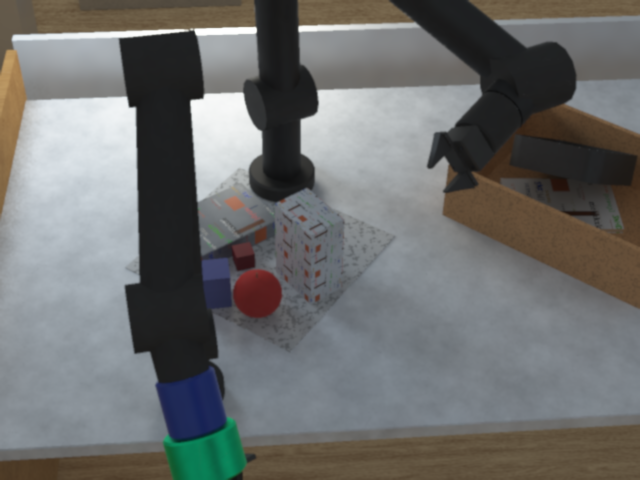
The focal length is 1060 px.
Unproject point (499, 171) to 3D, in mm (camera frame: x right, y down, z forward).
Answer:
(353, -135, 2085)

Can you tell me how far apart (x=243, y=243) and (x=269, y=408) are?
1.133 ft

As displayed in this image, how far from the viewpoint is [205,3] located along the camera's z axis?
3.911 metres

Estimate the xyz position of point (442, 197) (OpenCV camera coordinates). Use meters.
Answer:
(0.235, -0.081, 2.030)

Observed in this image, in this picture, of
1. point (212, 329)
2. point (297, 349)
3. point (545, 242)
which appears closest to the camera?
point (212, 329)

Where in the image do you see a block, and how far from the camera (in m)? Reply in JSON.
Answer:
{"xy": [217, 283], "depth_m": 1.765}

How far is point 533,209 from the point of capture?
184.3 centimetres

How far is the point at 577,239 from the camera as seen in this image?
5.966 ft

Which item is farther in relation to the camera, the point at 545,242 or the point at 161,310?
the point at 545,242

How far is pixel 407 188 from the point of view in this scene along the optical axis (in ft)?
6.719

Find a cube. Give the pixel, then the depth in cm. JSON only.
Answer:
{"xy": [243, 256], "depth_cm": 185.2}

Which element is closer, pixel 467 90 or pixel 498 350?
pixel 498 350

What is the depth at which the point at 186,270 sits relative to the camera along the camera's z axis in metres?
1.148

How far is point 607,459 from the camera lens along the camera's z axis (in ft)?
8.067

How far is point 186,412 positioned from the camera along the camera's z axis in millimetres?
1142

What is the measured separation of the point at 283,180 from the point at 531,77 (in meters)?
0.616

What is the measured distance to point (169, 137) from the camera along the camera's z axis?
44.81 inches

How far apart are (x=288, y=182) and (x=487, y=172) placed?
0.392 m

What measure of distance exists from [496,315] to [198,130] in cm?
75.2
